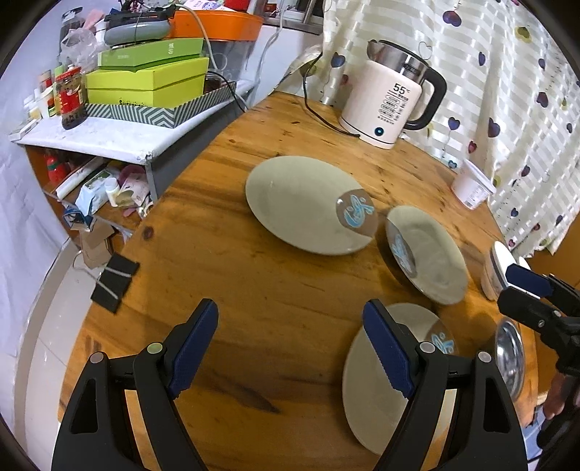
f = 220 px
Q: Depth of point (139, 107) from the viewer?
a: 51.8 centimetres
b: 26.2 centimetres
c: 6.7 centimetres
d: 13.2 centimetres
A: b
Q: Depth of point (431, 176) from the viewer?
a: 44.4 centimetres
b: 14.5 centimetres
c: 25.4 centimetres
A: a
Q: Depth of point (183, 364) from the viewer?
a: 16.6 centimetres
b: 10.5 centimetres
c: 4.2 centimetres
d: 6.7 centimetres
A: d
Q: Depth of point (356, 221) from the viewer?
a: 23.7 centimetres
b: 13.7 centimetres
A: a
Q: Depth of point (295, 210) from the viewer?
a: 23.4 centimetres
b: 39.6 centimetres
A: a
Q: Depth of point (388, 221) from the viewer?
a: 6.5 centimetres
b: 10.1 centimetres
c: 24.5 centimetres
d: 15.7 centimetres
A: c
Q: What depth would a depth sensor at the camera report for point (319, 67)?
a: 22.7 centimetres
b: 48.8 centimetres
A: b
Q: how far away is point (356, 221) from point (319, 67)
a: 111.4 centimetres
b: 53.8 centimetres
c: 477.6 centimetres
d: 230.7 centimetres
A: b
